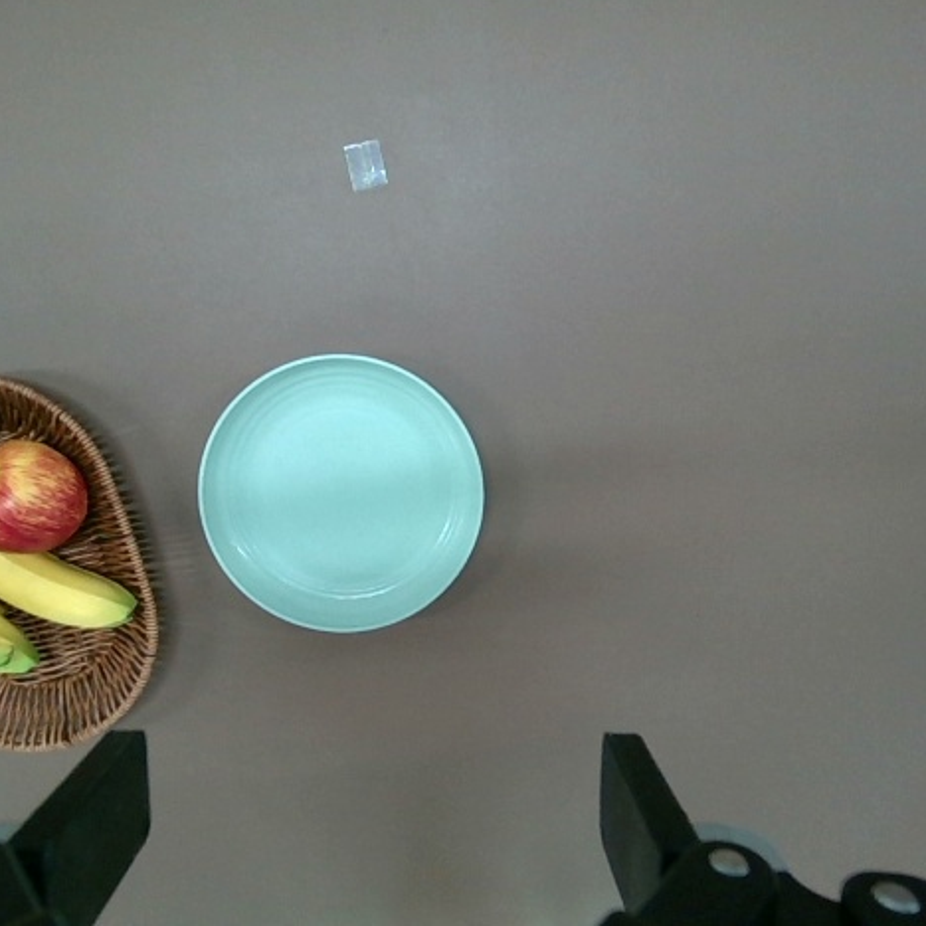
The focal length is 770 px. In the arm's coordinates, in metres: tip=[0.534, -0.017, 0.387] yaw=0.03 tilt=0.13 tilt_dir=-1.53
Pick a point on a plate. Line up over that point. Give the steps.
Plate: pixel (343, 489)
Spot straight below the gripper: (409, 430)
Offset right in the picture ≈ -0.048 m
Offset up in the picture ≈ -0.042 m
Picture right, in the arm's axes = (cos(yaw), sin(yaw)) = (cos(0.03), sin(0.03)) = (1.000, 0.030)
Picture up, in the arm's axes = (-sin(yaw), cos(yaw)) = (-0.030, 1.000)
Move = offset right * picture right + offset up * picture up = -0.048 * (1.000, 0.030) + (-0.042) * (-0.030, 1.000) = (-0.047, -0.043) m
Goal = tip + move = (0.534, -0.017) + (-0.047, -0.043) = (0.487, -0.060) m
Distance to move = sqrt((-0.047)^2 + (-0.043)^2) = 0.064 m
Already lined up (within 0.02 m)? 0.064 >= 0.02, so no
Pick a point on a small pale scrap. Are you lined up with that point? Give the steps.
Small pale scrap: pixel (365, 159)
Spot straight below the gripper: (409, 430)
Offset right in the picture ≈ -0.026 m
Offset up in the picture ≈ 0.183 m
Picture right, in the arm's axes = (cos(yaw), sin(yaw)) = (cos(0.03), sin(0.03)) = (1.000, 0.030)
Picture up, in the arm's axes = (-sin(yaw), cos(yaw)) = (-0.030, 1.000)
Move = offset right * picture right + offset up * picture up = -0.026 * (1.000, 0.030) + 0.183 * (-0.030, 1.000) = (-0.031, 0.182) m
Goal = tip + move = (0.534, -0.017) + (-0.031, 0.182) = (0.503, 0.165) m
Distance to move = sqrt((-0.031)^2 + 0.182^2) = 0.185 m
Lined up (within 0.02 m)? 0.185 >= 0.02, so no
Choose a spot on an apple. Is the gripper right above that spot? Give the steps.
Apple: pixel (20, 501)
Spot straight below the gripper: (409, 430)
Offset right in the picture ≈ -0.242 m
Offset up in the picture ≈ -0.026 m
Picture right, in the arm's axes = (cos(yaw), sin(yaw)) = (cos(0.03), sin(0.03)) = (1.000, 0.030)
Picture up, in the arm's axes = (-sin(yaw), cos(yaw)) = (-0.030, 1.000)
Move = offset right * picture right + offset up * picture up = -0.242 * (1.000, 0.030) + (-0.026) * (-0.030, 1.000) = (-0.241, -0.033) m
Goal = tip + move = (0.534, -0.017) + (-0.241, -0.033) = (0.293, -0.050) m
Distance to move = sqrt((-0.241)^2 + (-0.033)^2) = 0.243 m
Lined up (within 0.02 m)? 0.243 >= 0.02, so no
